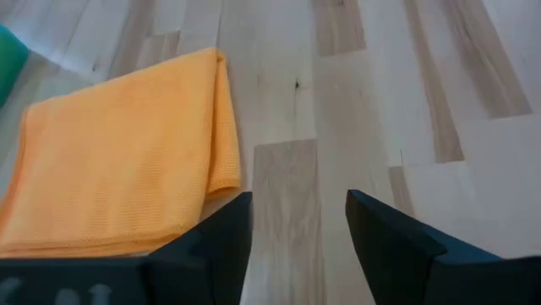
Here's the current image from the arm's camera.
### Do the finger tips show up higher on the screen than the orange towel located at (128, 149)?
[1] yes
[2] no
[2] no

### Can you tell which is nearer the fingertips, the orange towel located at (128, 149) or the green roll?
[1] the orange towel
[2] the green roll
[1] the orange towel

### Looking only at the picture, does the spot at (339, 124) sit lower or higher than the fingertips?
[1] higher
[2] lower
[1] higher

